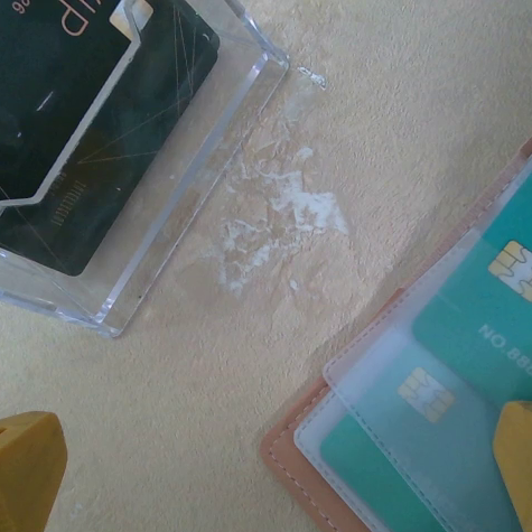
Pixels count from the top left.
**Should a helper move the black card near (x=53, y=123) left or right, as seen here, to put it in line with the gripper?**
Right.

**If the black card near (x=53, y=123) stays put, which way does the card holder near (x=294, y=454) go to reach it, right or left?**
Left.

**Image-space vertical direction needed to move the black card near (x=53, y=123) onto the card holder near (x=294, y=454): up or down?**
Down.

